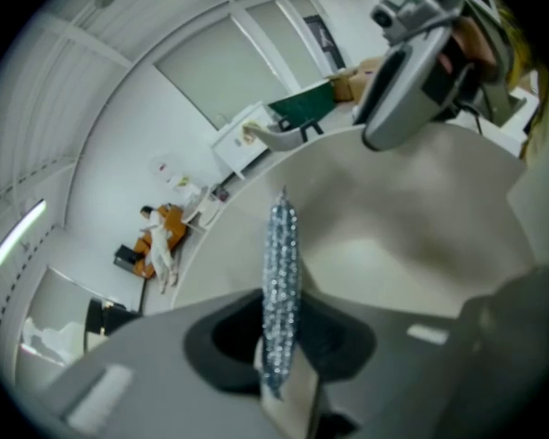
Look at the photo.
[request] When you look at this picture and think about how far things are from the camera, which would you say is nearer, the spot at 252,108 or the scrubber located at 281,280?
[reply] the scrubber located at 281,280
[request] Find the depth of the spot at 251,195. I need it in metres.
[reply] ~0.148 m
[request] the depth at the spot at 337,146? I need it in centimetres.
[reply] ~11.3 cm
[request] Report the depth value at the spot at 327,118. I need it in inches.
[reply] ~78.8 in
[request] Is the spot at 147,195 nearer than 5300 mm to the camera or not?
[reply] yes
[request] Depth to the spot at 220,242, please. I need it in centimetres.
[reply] ~14.5 cm
